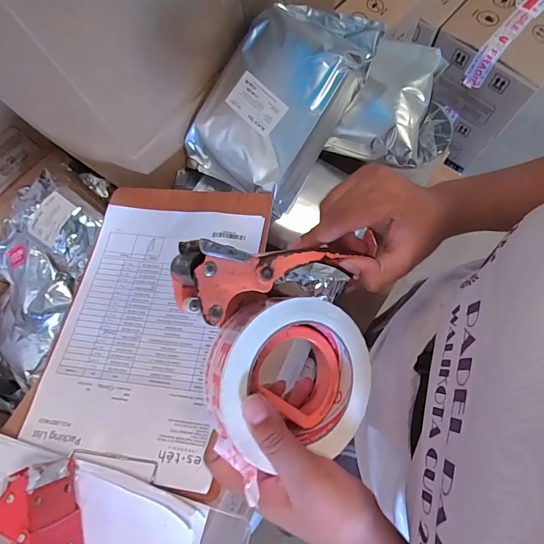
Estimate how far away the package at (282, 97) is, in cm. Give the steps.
Edge pixels: (336, 12), (233, 189)
Real span ≈ 28.5 cm
Span in pixels = sqrt((336 - 233)^2 + (189 - 12)^2) = 205 px
Focal length ≈ 370 px
Distance = focal length * real span / span in pixels = 370 * 28.5 / 205 = 51.4 cm
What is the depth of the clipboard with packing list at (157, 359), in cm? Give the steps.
Edge pixels: (224, 192), (157, 486)
Real span ≈ 35.3 cm
Span in pixels = sqrt((224 - 157)^2 + (486 - 192)^2) = 302 px
Distance = focal length * real span / span in pixels = 370 * 35.3 / 302 = 43.2 cm
